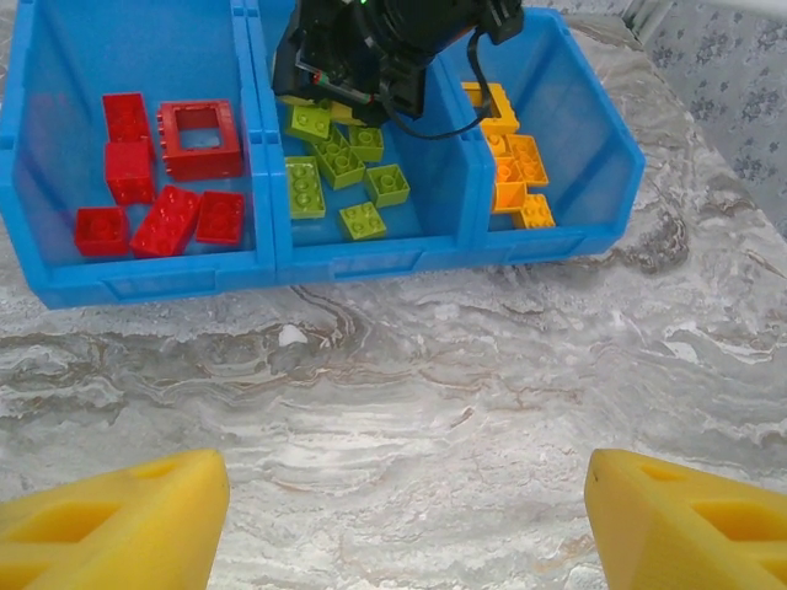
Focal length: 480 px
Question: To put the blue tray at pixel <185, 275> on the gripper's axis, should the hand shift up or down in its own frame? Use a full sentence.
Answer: To aim directly at the blue tray at pixel <185, 275>, the end effector must shift, in its own frame, down.

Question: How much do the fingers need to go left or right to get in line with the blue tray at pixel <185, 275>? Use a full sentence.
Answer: The side-to-side move that centers the gripper on the blue tray at pixel <185, 275> is 150 mm left.

